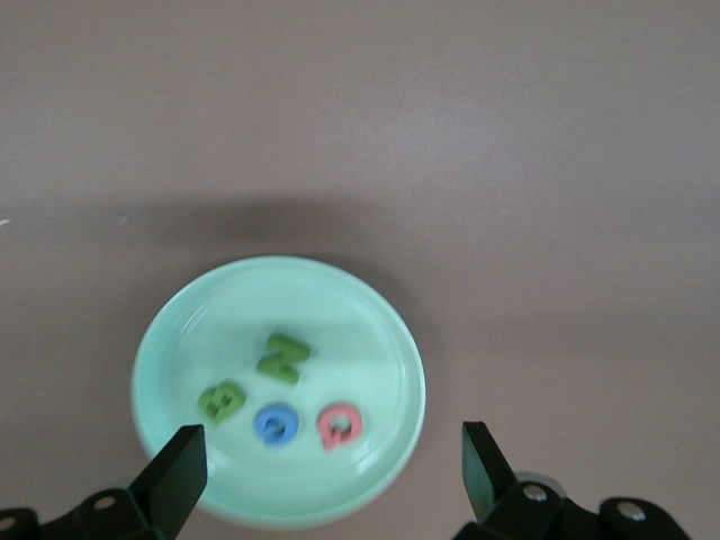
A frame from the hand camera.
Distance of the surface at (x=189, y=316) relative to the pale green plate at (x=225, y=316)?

2.4 cm

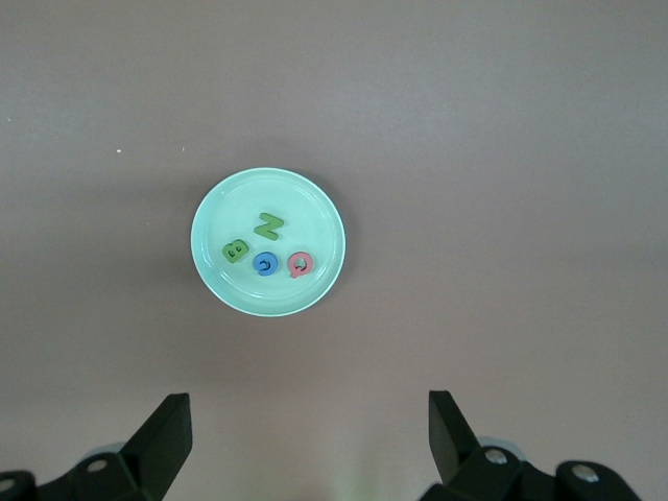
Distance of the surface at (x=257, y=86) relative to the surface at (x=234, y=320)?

31.5 cm

